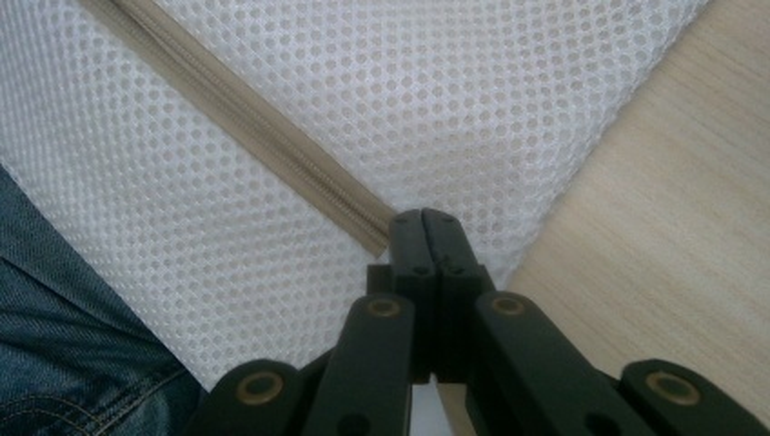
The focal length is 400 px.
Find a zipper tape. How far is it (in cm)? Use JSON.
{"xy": [264, 128], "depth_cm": 9.9}
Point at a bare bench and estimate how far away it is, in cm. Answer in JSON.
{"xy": [671, 237], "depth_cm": 10.1}
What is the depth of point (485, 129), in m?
0.10
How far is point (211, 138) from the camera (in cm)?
10.0
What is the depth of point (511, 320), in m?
0.06
